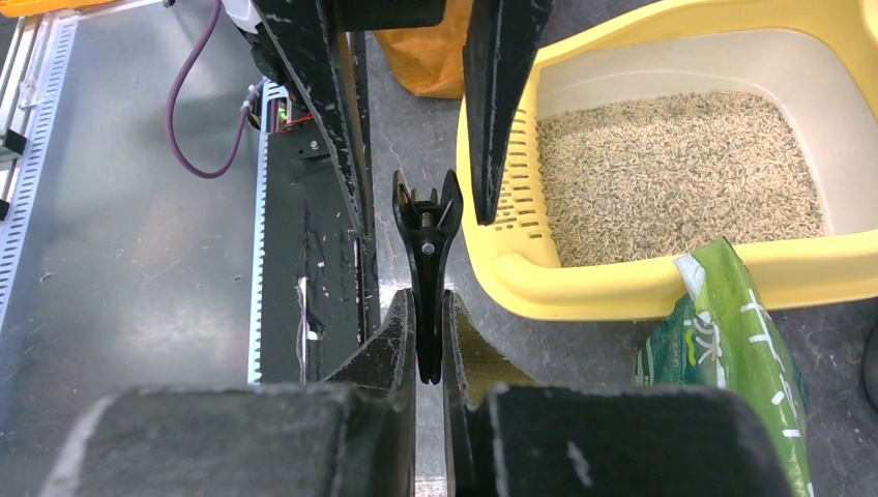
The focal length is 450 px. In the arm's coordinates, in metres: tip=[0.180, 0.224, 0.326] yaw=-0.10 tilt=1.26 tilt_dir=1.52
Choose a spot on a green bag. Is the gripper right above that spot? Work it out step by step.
Green bag: pixel (718, 347)
Going straight down, the gripper lands at: (480, 381)
Offset right in the picture ≈ 0.145 m
Offset up in the picture ≈ 0.000 m
Picture right, in the arm's axes = (cos(yaw), sin(yaw)) = (cos(-0.10), sin(-0.10)) = (0.995, -0.100)
Picture up, in the arm's axes = (-sin(yaw), cos(yaw)) = (0.100, 0.995)
Move = offset right · picture right + offset up · picture up = 0.145 · (0.995, -0.100) + 0.000 · (0.100, 0.995) = (0.144, -0.014) m
Target = tip + move = (0.180, 0.224) + (0.144, -0.014) = (0.324, 0.210) m
Length of the move = √(0.144² + (-0.014)²) = 0.145 m
Lined up (within 0.02 m)? 0.145 ≥ 0.02, so no
